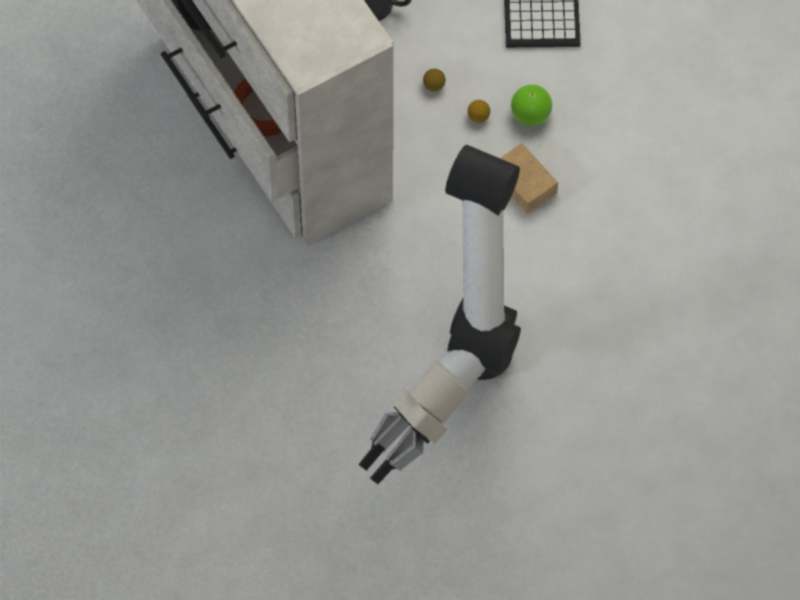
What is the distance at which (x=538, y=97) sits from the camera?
5.295 m

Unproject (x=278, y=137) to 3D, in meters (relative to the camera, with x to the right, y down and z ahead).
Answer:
(-0.200, -0.268, 5.129)

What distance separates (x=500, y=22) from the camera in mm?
5438

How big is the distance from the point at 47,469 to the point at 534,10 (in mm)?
1184

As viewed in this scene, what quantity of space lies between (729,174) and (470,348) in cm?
88.8

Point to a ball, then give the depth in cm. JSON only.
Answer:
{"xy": [478, 111], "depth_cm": 531.4}

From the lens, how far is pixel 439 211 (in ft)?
17.288

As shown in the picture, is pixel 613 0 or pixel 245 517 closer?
pixel 245 517

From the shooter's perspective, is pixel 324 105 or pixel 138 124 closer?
pixel 324 105

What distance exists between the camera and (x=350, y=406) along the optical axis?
16.752 feet

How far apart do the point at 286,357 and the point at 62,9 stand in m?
0.786

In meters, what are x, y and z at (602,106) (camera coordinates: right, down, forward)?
(0.349, -0.334, 5.362)

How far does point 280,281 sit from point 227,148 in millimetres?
240

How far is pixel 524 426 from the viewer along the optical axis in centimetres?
509.1

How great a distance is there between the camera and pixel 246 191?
17.341 ft

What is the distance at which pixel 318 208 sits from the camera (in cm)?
514.8

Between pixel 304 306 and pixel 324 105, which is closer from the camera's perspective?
pixel 324 105

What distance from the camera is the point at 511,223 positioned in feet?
17.255
